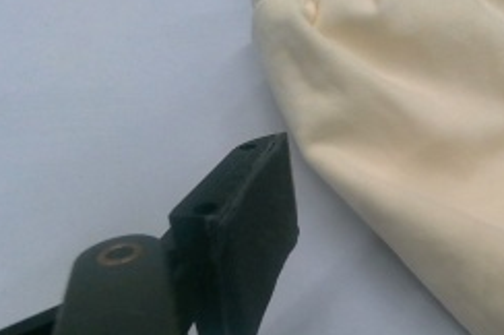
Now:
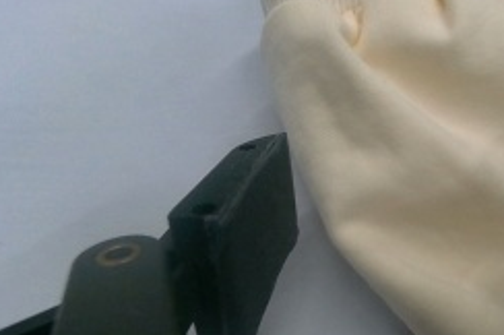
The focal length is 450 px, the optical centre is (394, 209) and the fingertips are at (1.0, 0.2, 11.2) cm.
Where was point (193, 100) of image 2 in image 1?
[203, 82]
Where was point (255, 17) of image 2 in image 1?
[248, 18]
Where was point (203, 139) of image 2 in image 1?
[210, 117]
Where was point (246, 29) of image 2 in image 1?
[243, 29]
